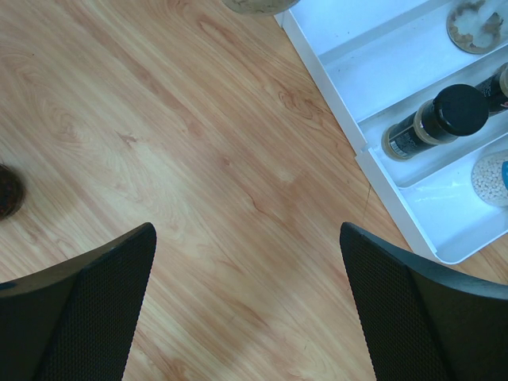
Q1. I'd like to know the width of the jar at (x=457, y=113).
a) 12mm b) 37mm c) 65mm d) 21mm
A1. b)

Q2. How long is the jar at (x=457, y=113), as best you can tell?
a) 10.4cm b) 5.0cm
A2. a)

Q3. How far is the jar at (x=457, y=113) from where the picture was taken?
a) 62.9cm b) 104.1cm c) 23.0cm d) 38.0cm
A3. c)

